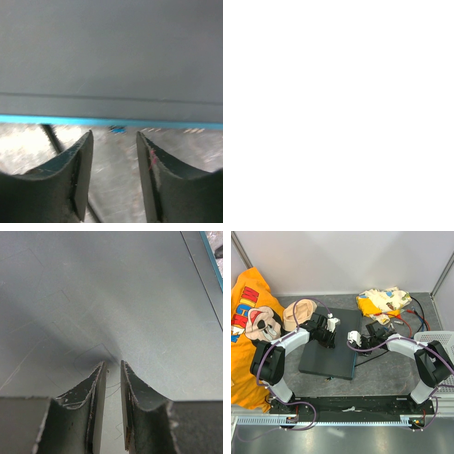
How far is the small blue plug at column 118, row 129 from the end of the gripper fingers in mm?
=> 7 mm
